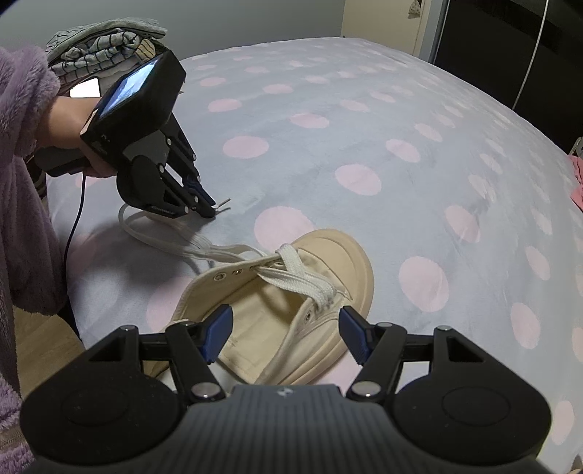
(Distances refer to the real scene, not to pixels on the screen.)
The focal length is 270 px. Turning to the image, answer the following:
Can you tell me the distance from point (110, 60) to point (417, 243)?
63.7 cm

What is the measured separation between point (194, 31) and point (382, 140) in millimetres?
1665

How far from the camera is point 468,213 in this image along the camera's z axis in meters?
0.378

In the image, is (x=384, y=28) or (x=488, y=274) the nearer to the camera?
(x=488, y=274)

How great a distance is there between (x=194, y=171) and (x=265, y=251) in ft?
0.412

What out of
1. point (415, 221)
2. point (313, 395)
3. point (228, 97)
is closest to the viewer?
point (313, 395)

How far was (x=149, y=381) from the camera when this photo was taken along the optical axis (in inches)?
2.16

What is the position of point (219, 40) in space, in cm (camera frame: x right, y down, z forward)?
(-46.7, -144.8, 148.6)

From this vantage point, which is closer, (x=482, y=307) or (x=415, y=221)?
(x=482, y=307)

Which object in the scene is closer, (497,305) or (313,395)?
(313,395)

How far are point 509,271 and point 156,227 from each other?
0.509 m

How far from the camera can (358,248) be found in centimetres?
25.0

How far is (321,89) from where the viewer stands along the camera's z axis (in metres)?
0.613

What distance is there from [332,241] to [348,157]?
0.235m

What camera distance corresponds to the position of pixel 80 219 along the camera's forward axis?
1.086 feet

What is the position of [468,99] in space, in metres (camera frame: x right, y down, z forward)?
(0.730, -0.589, 0.797)

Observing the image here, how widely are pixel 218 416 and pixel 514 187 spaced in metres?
0.695

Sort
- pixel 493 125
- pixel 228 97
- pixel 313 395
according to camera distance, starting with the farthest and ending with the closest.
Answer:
pixel 493 125 → pixel 228 97 → pixel 313 395

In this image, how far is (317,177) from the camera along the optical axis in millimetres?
391

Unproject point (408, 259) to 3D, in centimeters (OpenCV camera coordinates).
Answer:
(15.1, 1.6, 31.5)

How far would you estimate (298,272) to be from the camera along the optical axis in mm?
206

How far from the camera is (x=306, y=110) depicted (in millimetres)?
526

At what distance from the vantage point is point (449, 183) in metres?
0.419
